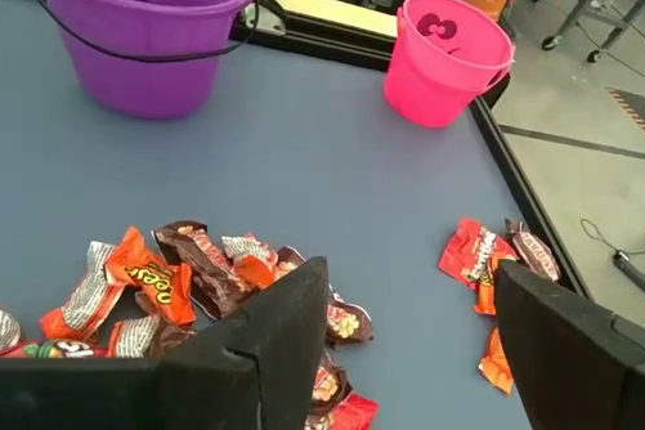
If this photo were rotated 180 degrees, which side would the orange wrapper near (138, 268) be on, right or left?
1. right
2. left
1. right
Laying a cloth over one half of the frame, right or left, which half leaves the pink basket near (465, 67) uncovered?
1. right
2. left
2. left
